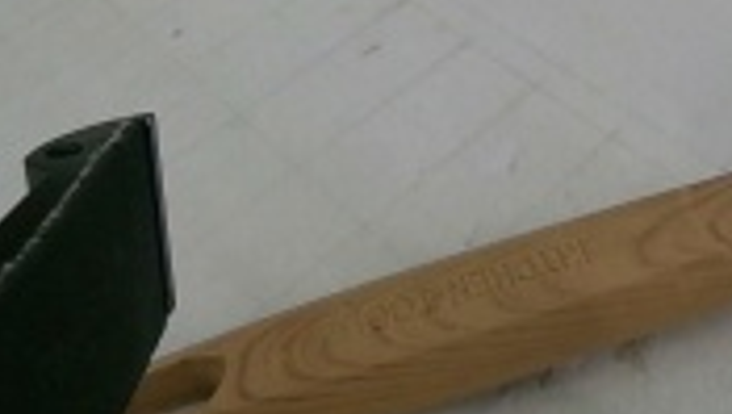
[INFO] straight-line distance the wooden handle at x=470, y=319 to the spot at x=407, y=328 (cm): 0.9
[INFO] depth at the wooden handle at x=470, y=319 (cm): 13.5
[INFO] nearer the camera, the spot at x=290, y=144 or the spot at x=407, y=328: spot at x=407, y=328
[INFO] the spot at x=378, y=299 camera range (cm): 13.9
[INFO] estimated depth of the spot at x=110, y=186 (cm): 9.0
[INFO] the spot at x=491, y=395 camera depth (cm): 14.5
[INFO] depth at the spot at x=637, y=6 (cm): 19.7
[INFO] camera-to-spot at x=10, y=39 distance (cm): 20.7
